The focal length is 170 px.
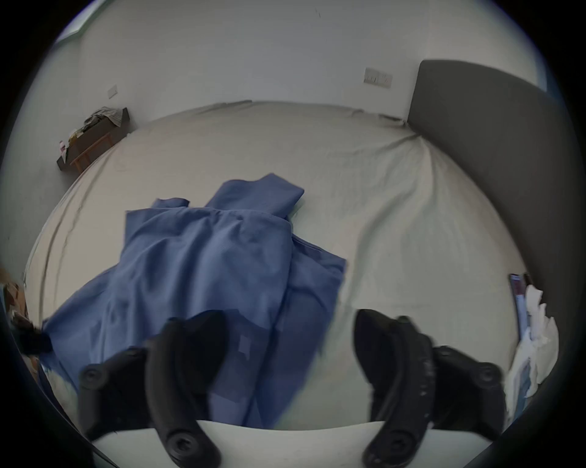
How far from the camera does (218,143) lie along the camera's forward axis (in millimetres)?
383

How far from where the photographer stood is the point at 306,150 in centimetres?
35.6

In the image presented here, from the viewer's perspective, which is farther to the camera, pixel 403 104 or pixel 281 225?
pixel 403 104

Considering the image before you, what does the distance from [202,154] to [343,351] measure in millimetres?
446

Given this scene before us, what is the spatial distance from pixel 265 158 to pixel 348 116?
1.972ft

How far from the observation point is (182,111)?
32.77 inches

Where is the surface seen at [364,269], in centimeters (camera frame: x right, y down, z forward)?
(7.8, 3.9, 17.8)

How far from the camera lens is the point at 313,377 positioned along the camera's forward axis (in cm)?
11.2

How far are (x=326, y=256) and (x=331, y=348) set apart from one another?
0.09m

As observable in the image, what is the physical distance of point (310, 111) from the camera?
668 millimetres

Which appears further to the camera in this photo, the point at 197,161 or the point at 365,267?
the point at 197,161

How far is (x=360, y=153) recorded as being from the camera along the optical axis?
37.4 cm

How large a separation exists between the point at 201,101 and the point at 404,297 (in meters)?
1.47

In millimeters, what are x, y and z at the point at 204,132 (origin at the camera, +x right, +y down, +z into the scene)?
(-293, -336, 457)

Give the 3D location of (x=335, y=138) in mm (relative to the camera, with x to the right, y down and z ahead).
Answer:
(119, -271, 429)

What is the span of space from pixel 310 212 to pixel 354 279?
0.347 ft

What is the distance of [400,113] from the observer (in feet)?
2.67

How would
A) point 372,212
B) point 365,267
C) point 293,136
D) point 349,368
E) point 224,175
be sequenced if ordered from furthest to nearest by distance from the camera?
point 293,136 > point 224,175 > point 372,212 > point 365,267 > point 349,368

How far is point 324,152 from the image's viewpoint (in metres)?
0.36

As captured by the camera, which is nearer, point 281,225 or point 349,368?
point 349,368

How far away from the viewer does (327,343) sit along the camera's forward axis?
131 millimetres

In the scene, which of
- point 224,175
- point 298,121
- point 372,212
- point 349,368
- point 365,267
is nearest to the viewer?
point 349,368

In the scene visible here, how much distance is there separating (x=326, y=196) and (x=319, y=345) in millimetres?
201
